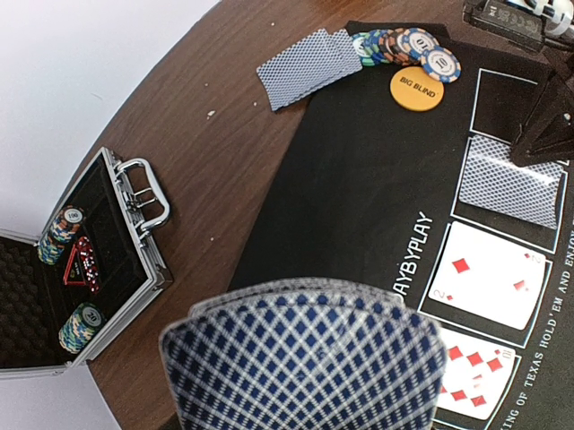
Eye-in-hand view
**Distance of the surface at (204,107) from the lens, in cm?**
Around 31.7 centimeters

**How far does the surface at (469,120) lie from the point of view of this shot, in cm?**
Around 21.6 centimeters

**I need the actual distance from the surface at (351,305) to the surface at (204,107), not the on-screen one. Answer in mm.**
Around 321 millimeters

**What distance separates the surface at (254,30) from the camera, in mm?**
Around 321 millimeters

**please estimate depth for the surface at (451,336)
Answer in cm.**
Around 19.2 centimeters

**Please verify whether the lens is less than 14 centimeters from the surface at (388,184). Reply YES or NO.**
NO

